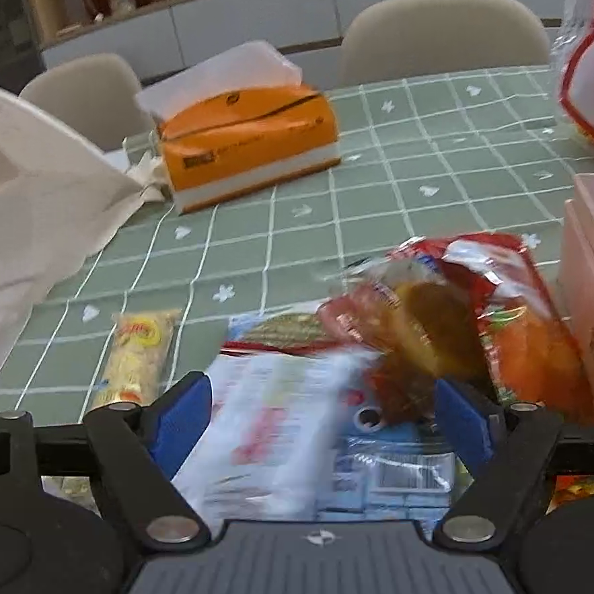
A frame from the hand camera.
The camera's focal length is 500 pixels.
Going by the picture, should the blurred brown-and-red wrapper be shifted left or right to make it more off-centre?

right

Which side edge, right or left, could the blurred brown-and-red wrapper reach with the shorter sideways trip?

right

